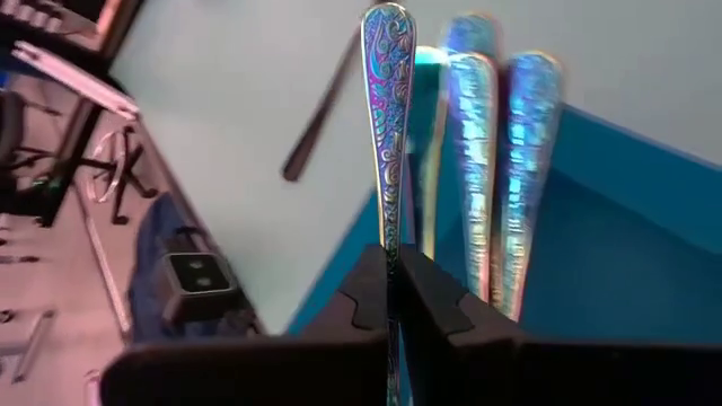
Q: Would the iridescent blue-teal utensil near (388, 124) be farther from the viewpoint than pixel (612, 64)? Answer in JSON.
A: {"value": false}
Q: How far does the camera sit from pixel (384, 298)? (in centimeters) Answer in JSON.
A: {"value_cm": 7.1}
Q: Range to pixel (375, 68)? (in centimeters) Answer in JSON.
A: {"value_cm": 10.2}
Q: closer one? pixel (211, 302) / pixel (85, 250)
Answer in JSON.
A: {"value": "pixel (211, 302)"}
Q: How far off is pixel (332, 218) from whoever took this picture? (in centimeters) Answer in JSON.
A: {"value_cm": 24.4}
Q: In three-dimensional space, how far apart are the iridescent blue-teal utensil near (388, 124) and pixel (375, 68)? (in centimeters) Answer in JSON.
A: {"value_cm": 1.6}
